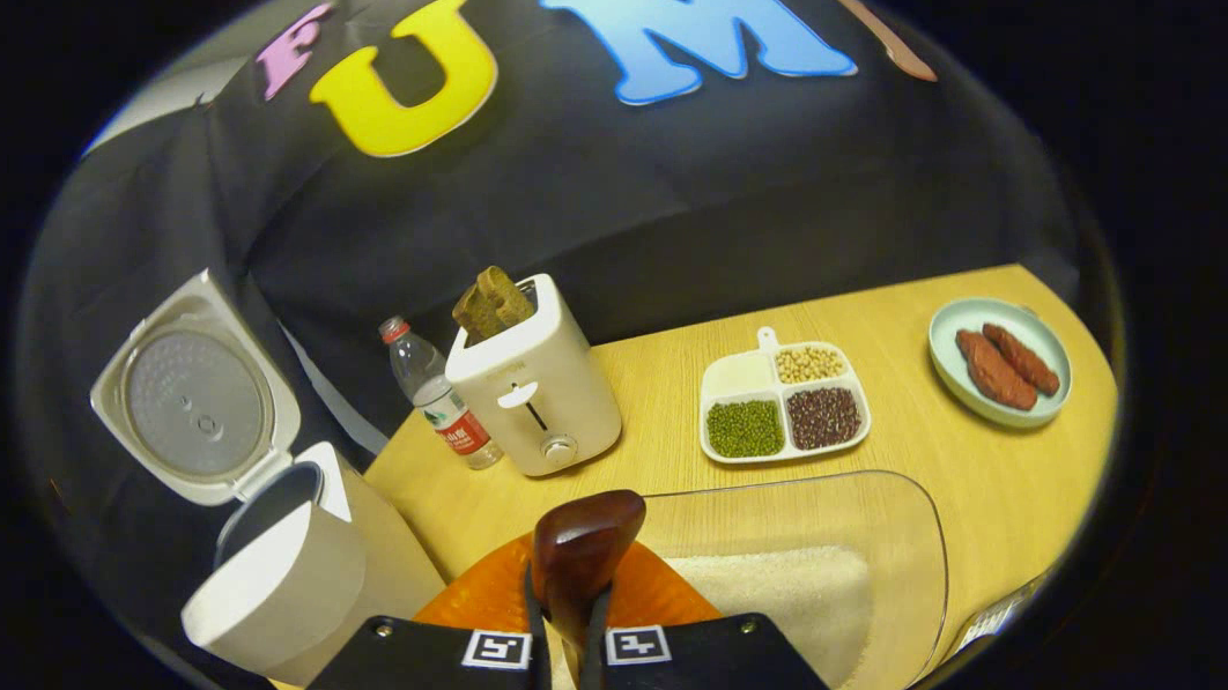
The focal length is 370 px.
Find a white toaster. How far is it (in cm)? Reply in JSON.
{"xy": [529, 380], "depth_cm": 29.9}
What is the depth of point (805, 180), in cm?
32.4
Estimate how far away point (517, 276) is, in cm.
52.0
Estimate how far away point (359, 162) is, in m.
0.429
